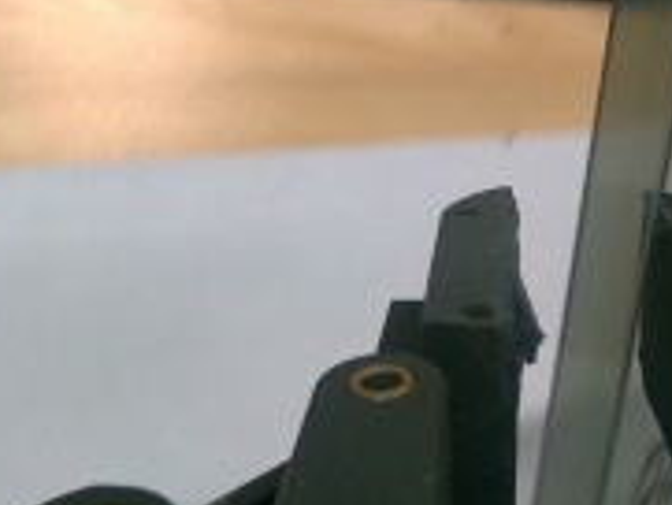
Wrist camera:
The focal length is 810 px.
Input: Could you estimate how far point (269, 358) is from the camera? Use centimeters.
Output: ~18.7 cm
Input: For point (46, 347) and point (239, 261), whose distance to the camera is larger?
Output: point (239, 261)
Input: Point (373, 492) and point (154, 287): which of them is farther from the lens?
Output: point (154, 287)
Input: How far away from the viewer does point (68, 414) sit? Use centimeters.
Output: ~16.8 cm
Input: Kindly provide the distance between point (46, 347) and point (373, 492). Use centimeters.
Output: ~12.9 cm
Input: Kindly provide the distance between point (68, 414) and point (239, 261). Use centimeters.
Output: ~5.2 cm
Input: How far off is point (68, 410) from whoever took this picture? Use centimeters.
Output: ~16.8 cm
